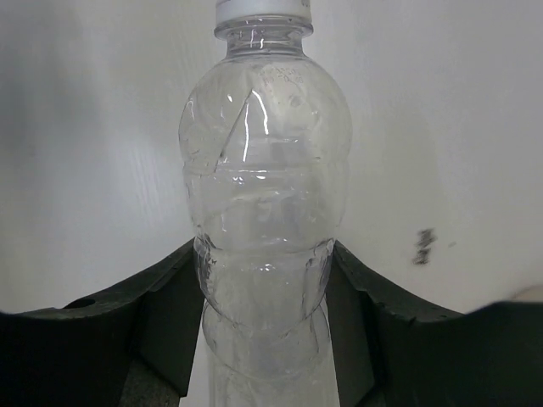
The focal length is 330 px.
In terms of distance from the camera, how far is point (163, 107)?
27.1 cm

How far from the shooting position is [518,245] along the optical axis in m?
0.259

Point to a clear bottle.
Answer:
(267, 212)

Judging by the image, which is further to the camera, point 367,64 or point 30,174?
point 30,174

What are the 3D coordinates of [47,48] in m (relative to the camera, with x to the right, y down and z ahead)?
(-0.194, -0.128, 0.276)

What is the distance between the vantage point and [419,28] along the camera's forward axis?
258mm

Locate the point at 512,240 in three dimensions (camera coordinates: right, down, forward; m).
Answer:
(0.184, 0.031, 0.259)

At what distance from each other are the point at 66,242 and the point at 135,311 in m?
0.257

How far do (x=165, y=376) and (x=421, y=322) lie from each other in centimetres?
7.5

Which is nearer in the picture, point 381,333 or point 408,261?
point 381,333

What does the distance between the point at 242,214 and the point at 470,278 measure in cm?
22.3

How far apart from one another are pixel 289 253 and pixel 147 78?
0.218 meters

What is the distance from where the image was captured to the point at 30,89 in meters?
0.278

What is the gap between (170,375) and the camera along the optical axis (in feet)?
0.311

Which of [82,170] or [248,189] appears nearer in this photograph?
[248,189]

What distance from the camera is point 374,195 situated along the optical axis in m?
0.264

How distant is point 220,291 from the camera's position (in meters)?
0.129

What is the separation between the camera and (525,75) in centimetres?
25.4
